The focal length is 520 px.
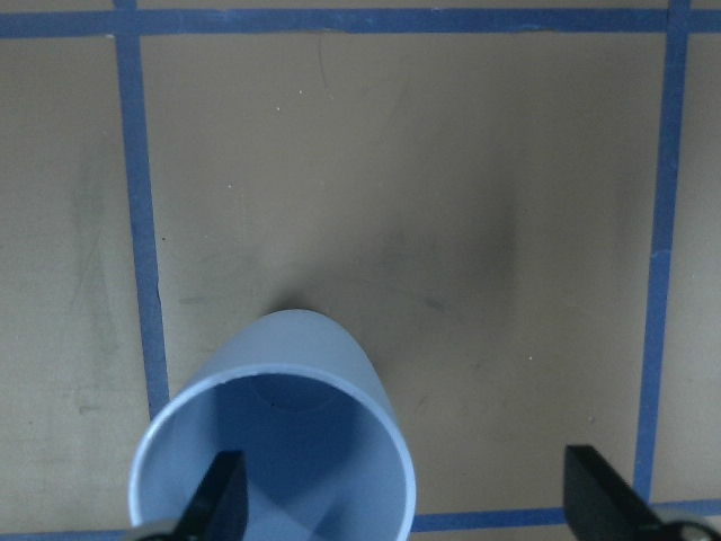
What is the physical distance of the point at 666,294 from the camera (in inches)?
9.66

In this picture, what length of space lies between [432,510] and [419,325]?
0.315 feet

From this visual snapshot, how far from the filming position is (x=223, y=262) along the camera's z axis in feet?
0.764

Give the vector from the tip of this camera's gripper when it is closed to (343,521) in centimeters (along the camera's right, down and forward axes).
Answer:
(-1.9, 2.9, 2.0)

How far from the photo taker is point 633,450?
10.23 inches

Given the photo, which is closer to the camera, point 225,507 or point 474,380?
point 225,507

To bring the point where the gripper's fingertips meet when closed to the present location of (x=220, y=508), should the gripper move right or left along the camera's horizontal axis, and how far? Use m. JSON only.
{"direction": "left", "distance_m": 0.044}

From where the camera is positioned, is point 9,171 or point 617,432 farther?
point 617,432

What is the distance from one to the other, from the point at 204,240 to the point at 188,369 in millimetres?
61

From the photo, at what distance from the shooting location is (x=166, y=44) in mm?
215

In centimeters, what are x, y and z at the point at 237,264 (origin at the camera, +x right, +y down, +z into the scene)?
(-5.6, -0.3, 23.3)

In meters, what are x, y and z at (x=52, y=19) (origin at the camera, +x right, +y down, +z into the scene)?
(-0.126, -0.102, 0.211)

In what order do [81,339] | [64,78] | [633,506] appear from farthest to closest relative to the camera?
[81,339], [64,78], [633,506]

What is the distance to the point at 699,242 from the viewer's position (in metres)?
0.241

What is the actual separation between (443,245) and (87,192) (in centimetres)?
15.6

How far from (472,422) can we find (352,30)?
0.185 m

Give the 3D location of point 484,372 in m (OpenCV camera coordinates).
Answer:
(0.058, 0.048, 0.248)

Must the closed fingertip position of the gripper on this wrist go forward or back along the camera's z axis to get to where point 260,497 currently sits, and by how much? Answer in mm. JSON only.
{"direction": "forward", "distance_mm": 35}

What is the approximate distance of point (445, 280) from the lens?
0.784 feet

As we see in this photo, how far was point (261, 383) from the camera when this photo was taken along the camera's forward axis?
243mm

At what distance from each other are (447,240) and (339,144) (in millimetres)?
64

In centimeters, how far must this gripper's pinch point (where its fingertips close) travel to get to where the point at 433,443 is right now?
10.0

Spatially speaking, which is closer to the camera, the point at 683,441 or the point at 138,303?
the point at 138,303

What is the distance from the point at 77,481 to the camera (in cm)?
24.9

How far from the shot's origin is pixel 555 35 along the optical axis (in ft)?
0.727

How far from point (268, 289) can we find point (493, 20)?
0.492ft

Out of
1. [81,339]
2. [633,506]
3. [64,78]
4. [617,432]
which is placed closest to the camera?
[633,506]
